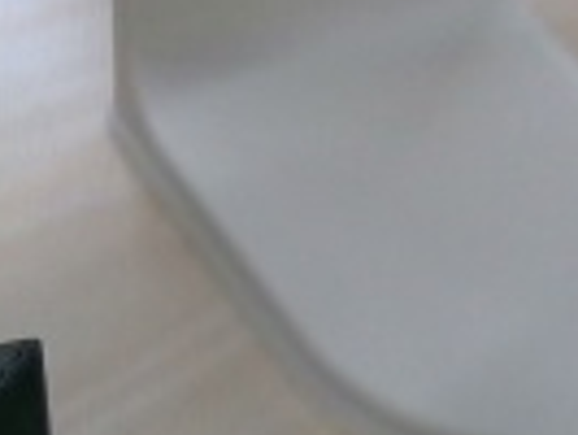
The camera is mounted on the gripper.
Input: What's the additional depth of the point at (x=575, y=93) compared with the point at (x=63, y=215)?
Output: around 4.0 centimetres
Input: Measure how far the point at (x=193, y=315) and the point at (x=293, y=158) are from each other.
Output: around 4.6 centimetres
Input: How far off is the point at (x=49, y=350) from whoever took this picture?
Output: around 17.4 centimetres
Input: what is distance of the point at (x=297, y=324) to the camera
Output: around 18.2 centimetres
Input: I'd like the distance from the camera to the point at (x=293, y=158).
Output: around 21.0 centimetres
Input: Distance of the point at (x=193, y=315) from the lens?
Output: around 18.2 centimetres
Input: Depth of the point at (x=397, y=215) from the viewer?
Output: around 20.2 centimetres
Input: how far between the point at (x=297, y=324) and the point at (x=63, y=215)
Output: around 5.4 centimetres
